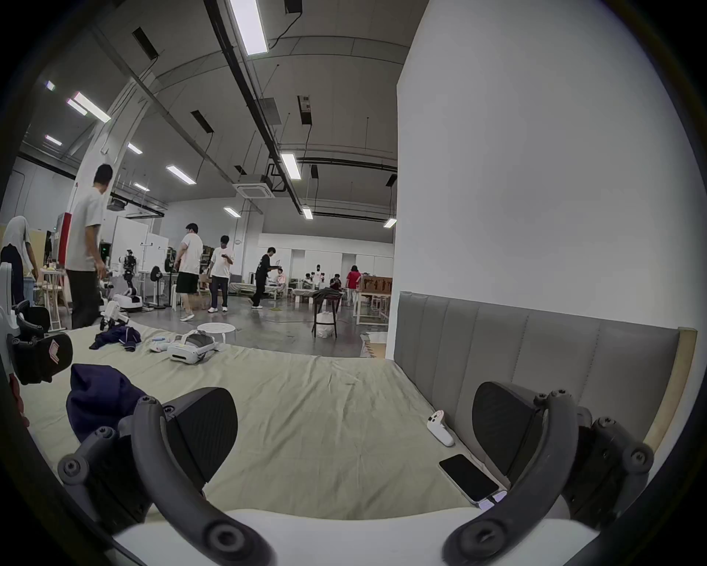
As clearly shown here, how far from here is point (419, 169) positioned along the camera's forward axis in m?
1.064

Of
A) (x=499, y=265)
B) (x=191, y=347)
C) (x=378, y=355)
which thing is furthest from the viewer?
(x=378, y=355)

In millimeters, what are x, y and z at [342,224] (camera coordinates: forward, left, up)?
(7353, 390, 2115)

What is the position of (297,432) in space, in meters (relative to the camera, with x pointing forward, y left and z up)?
(0.441, 0.145, -0.383)

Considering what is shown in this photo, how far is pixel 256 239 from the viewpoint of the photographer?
23.205 feet

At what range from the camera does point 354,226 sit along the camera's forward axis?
7.386 m

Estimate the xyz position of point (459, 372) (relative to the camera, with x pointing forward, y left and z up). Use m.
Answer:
(0.488, -0.288, -0.241)

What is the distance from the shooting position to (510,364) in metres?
0.323

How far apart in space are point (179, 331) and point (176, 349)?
2477mm

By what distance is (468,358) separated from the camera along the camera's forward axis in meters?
0.466

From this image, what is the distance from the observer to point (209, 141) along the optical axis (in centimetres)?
451.9

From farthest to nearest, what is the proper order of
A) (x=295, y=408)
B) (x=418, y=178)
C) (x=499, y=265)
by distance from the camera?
(x=418, y=178) → (x=295, y=408) → (x=499, y=265)

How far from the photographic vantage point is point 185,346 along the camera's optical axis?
669 mm

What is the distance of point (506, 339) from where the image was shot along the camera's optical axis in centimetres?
34.7

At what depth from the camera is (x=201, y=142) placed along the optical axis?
173.54 inches

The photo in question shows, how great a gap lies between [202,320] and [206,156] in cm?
474.4

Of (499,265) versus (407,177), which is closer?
(499,265)

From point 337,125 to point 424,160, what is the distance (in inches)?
205.22

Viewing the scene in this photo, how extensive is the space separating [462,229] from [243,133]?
6.887 meters

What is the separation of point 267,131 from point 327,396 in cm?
439.2

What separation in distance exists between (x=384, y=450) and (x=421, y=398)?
0.315 m

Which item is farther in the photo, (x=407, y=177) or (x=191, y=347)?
(x=407, y=177)

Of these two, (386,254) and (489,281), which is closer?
(489,281)
